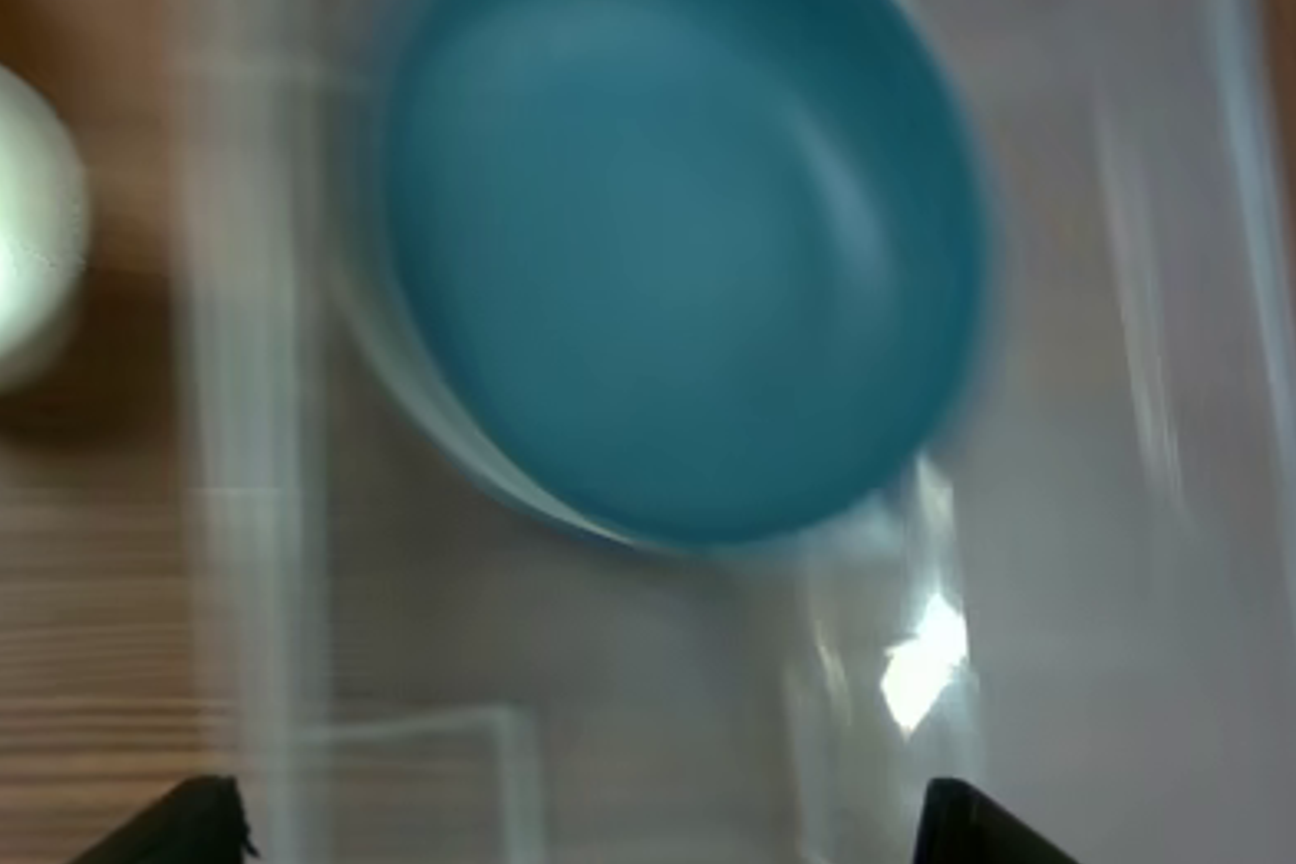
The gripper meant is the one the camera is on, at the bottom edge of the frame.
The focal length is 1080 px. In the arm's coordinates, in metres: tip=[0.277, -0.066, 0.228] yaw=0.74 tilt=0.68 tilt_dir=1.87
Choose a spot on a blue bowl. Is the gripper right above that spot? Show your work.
Blue bowl: at (674, 248)
Going straight down, the gripper lands at: (315, 676)
Gap right in the image ≈ 0.108 m
Gap up in the image ≈ 0.140 m
Image right, in the arm's axes = (cos(yaw), sin(yaw)) = (cos(0.74), sin(0.74)) = (0.738, 0.674)
Image up, in the arm's axes = (-sin(yaw), cos(yaw)) = (-0.674, 0.738)
Move = gap right · image right + gap up · image up = 0.108 · (0.738, 0.674) + 0.140 · (-0.674, 0.738) = (-0.015, 0.176) m
Goal = tip + move = (0.277, -0.066) + (-0.015, 0.176) = (0.262, 0.110) m
Distance to move = √((-0.015)² + 0.176²) = 0.177 m
Lined up (within 0.02 m)? 0.177 ≥ 0.02, so no
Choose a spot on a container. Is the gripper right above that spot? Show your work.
Container: at (588, 746)
Going straight down, the gripper lands at: (315, 676)
Gap right in the image ≈ 0.087 m
Gap up in the image ≈ -0.022 m
Image right, in the arm's axes = (cos(yaw), sin(yaw)) = (cos(0.74), sin(0.74)) = (0.738, 0.674)
Image up, in the arm's axes = (-sin(yaw), cos(yaw)) = (-0.674, 0.738)
Move = gap right · image right + gap up · image up = 0.087 · (0.738, 0.674) + (-0.022) · (-0.674, 0.738) = (0.079, 0.042) m
Goal = tip + move = (0.277, -0.066) + (0.079, 0.042) = (0.356, -0.024) m
Distance to move = √(0.079² + 0.042²) = 0.089 m
Lined up (within 0.02 m)? 0.089 ≥ 0.02, so no
